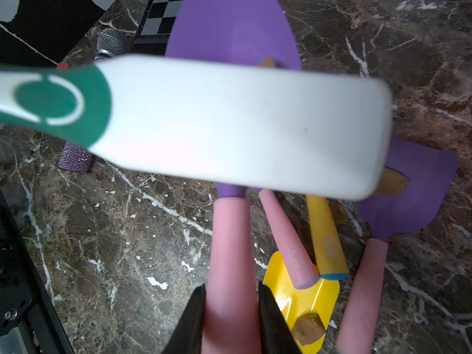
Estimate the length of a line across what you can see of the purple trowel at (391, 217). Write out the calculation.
Real size ≈ 17.9 cm
Edges: (342, 321), (426, 146)
Size in the image = √((426 - 342)² + (321 - 146)²) = 194 px
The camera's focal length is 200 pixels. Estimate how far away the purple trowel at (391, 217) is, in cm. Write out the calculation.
Distance = focal length × real size / size in the image = 200 × 17.9 / 194 = 18.5 cm
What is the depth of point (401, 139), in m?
0.225
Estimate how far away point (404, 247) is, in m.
0.201
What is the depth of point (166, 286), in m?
0.250
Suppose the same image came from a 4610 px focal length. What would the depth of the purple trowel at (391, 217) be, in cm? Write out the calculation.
Distance = focal length × real size / size in the image = 4610 × 17.9 / 194 = 425.4 cm
